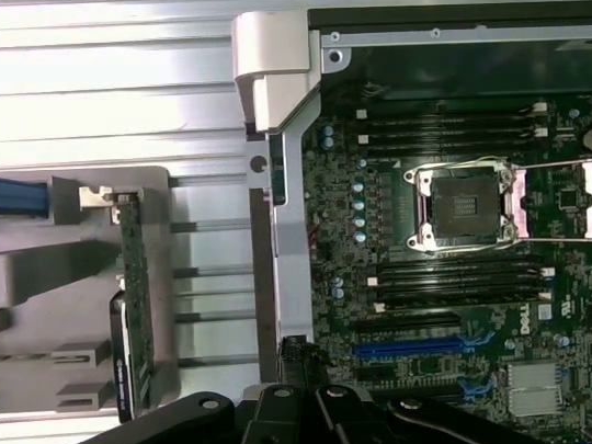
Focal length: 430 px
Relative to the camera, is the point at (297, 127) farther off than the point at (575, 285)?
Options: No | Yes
No
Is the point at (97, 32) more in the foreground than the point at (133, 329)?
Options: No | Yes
No
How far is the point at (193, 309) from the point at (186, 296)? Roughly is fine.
13 mm
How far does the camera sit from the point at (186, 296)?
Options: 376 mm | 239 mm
376 mm
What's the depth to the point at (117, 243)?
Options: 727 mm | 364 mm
364 mm
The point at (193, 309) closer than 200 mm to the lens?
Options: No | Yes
No
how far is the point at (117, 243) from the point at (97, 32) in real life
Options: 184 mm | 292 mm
184 mm
